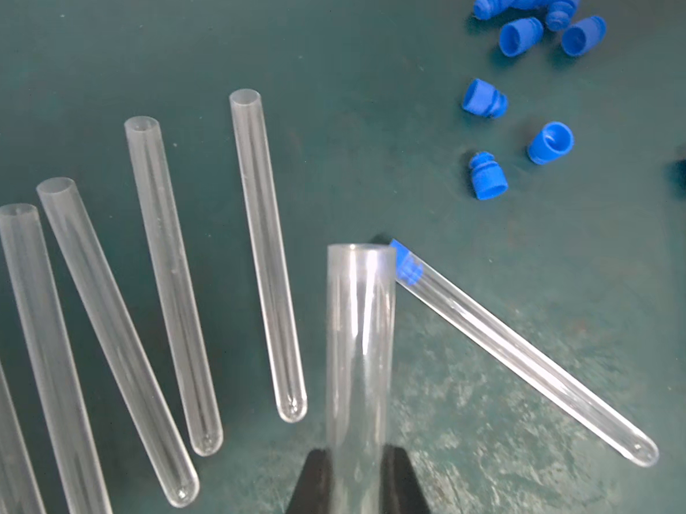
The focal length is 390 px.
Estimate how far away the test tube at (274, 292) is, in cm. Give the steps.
Real span ≈ 15.7 cm
Opposite edges: (243, 88), (294, 422)
Span in the image = sqrt((294 - 243)^2 + (422 - 88)^2) = 338 px
Distance from the camera = focal length * real span / span in the image = 390 * 15.7 / 338 = 18.1 cm
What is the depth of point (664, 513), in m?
0.189
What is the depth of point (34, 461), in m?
0.168
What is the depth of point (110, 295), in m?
0.180
